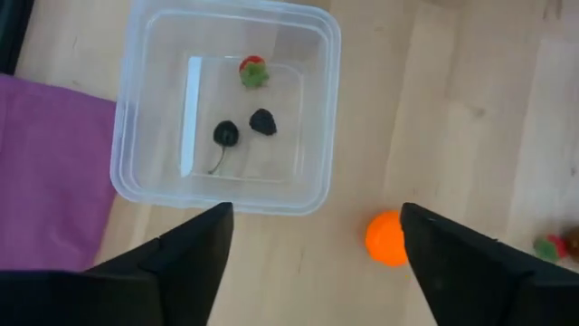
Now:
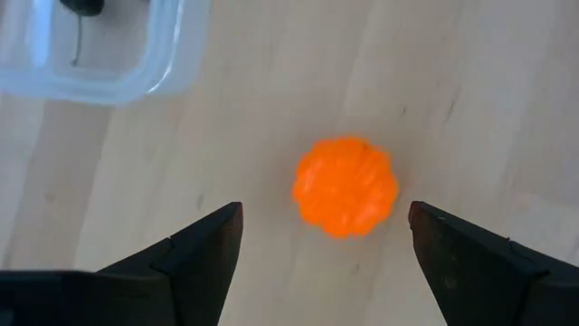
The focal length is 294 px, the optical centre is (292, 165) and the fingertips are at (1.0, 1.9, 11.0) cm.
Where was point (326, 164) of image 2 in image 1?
[387, 227]
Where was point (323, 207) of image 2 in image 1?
[387, 251]
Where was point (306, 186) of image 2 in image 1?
[376, 240]
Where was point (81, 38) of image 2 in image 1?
[222, 159]
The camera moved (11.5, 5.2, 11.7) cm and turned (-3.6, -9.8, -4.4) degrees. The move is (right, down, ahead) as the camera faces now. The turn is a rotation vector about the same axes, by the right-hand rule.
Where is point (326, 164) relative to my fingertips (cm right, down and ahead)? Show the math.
Match in image 1: (387, 227)
Lens distortion: small
Corrected for the turn = (387, 227) rotated by (3.6, 9.8, 4.4) degrees = (440, 221)
Disparity in x = 440 − 326 = 114 px
Pixels from centre = 440 − 292 = 148 px
Depth = (focal length × move right − pixels from centre × move ahead) / disparity = (294 × 11.5 − 148 × 11.7) / 114 = (3381 − 1731.6) / 114 = 1649.4 / 114 = 14.5 cm
Right of the camera = (x − centre x) × depth / focal length = (326 − 292) × 14.5 / 294 = 1.7 cm
Down from the camera = (y − centre y) × depth / focal length = (164 − 165) × 14.5 / 294 = 0.0 cm
From the fingertips = (right, down, depth) − fingertips = (1.7, 0.0, 14.5) − (1.0, 1.9, 11.0) = (0.7, -1.9, 3.5) cm
Between the fingers? no
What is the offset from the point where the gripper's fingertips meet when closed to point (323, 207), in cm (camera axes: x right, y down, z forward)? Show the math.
Match in image 1: (387, 251)
Lens distortion: small
Corrected for the turn = (387, 251) rotated by (3.6, 9.8, 4.4) degrees = (437, 246)
Disparity in x = 437 − 323 = 114 px
Pixels from centre = 437 − 292 = 145 px
Depth = (focal length × move right − pixels from centre × move ahead) / disparity = (294 × 11.5 − 145 × 11.7) / 114 = (3381 − 1696.5) / 114 = 1684.5 / 114 = 14.8 cm
Right of the camera = (x − centre x) × depth / focal length = (323 − 292) × 14.8 / 294 = 1.6 cm
Down from the camera = (y − centre y) × depth / focal length = (207 − 165) × 14.8 / 294 = 2.1 cm
From the fingertips = (right, down, depth) − fingertips = (1.6, 2.1, 14.8) − (1.0, 1.9, 11.0) = (0.6, 0.2, 3.8) cm
Between the fingers? no
